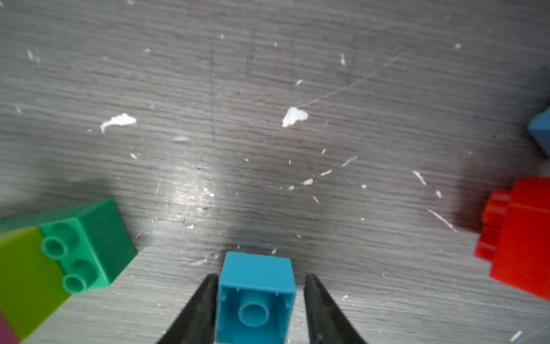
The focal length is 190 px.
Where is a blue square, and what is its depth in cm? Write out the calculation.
Pixel: (256, 285)
Opposite edges: (217, 296), (293, 303)
Span in pixels = √((293 − 217)² + (303 − 296)²) = 76 px
Real span ≈ 3.1 cm
Distance = focal length × real span ÷ span in pixels = 190 × 3.1 ÷ 76 = 7.8 cm
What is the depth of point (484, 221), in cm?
8.5
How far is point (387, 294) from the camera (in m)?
0.106
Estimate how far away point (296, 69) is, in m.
0.076
